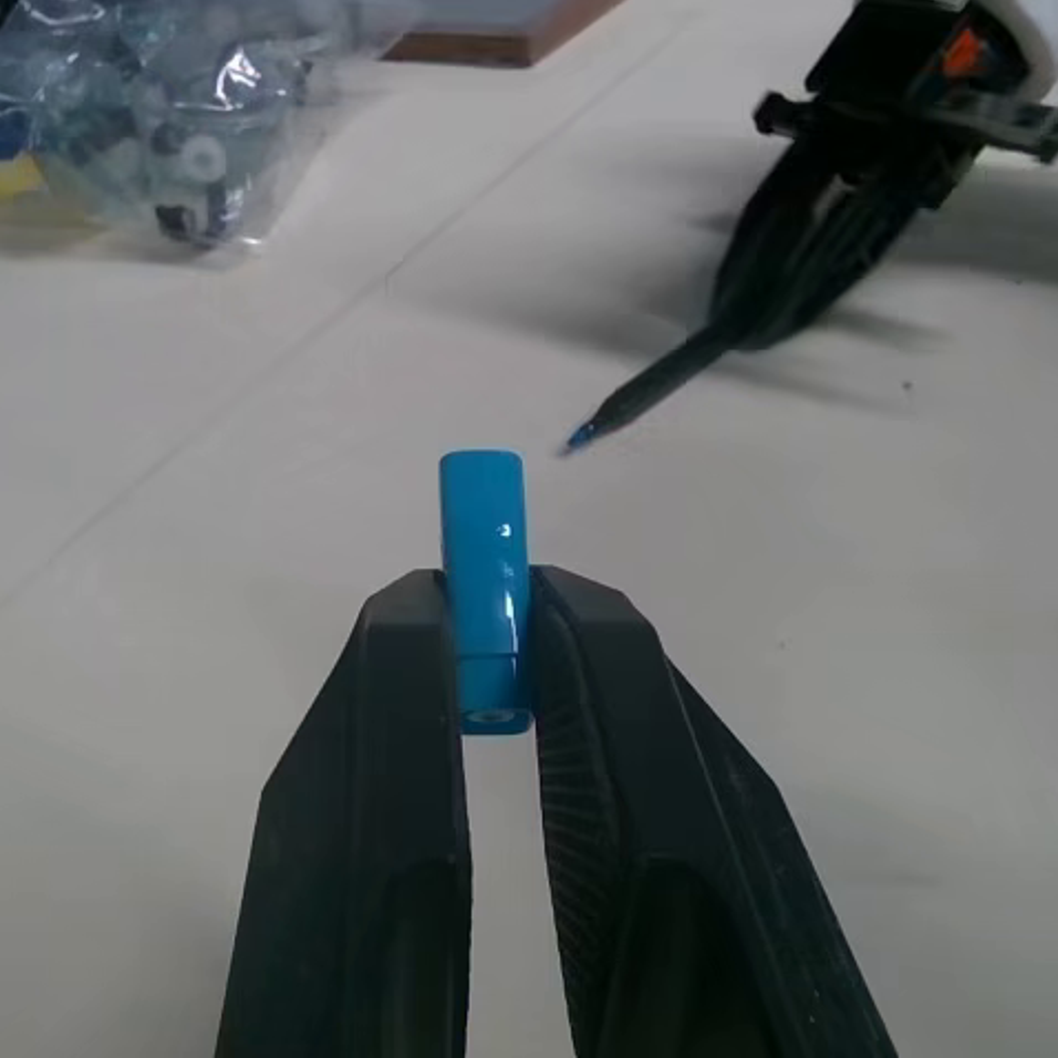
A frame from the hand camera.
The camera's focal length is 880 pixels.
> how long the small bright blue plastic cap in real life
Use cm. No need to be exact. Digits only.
3
